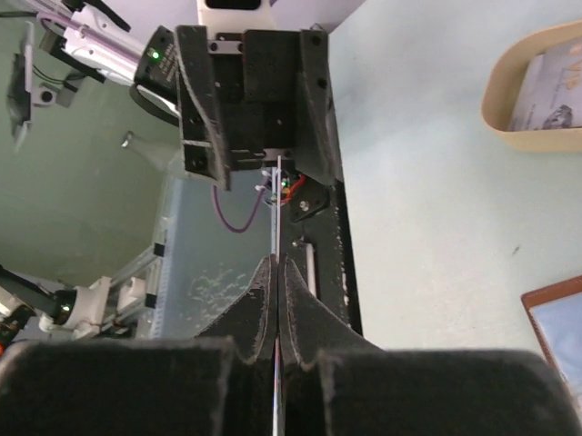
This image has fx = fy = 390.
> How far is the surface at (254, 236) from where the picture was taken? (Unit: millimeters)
638 mm
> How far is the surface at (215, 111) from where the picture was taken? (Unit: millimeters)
238 mm
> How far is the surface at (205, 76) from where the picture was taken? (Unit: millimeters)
247 mm
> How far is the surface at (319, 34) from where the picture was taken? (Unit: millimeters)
276 mm
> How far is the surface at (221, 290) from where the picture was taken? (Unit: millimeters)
652 mm
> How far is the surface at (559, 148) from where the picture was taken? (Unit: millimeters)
324 mm
